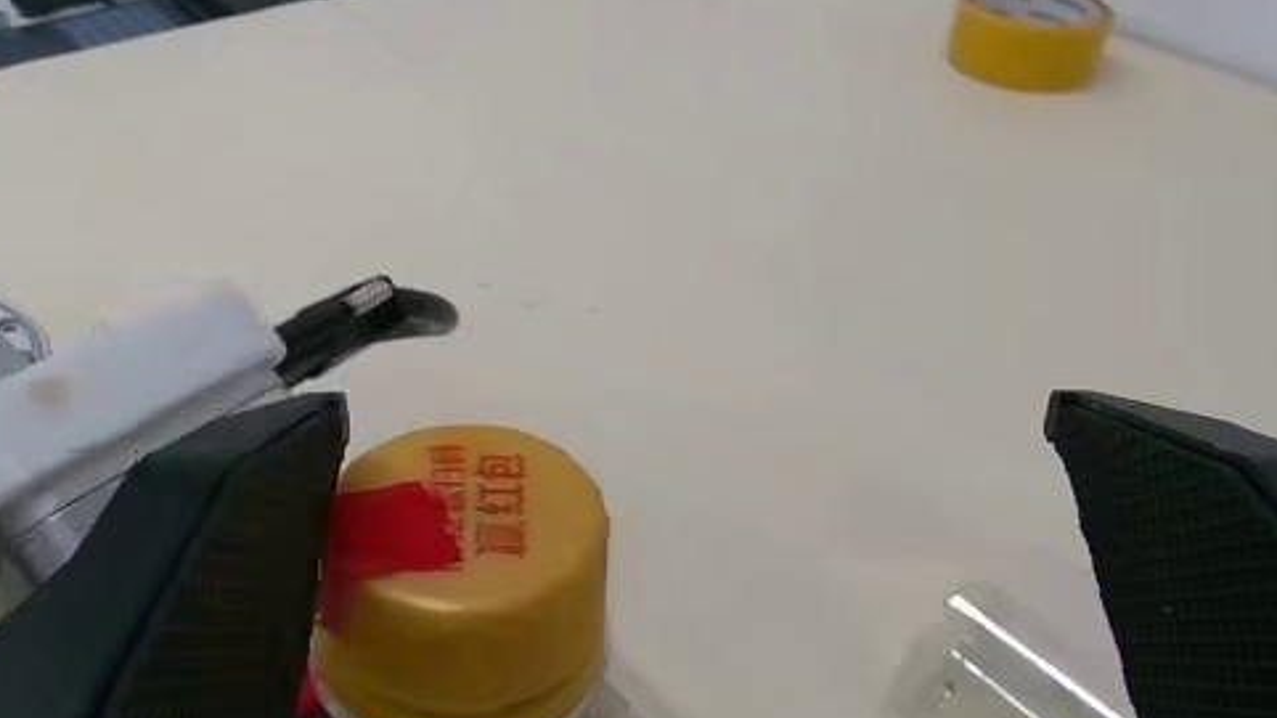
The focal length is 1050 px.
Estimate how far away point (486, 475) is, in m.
0.107
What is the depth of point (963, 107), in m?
0.552
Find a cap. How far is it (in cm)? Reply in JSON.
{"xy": [464, 658], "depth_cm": 9.6}
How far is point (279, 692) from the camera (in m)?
0.080
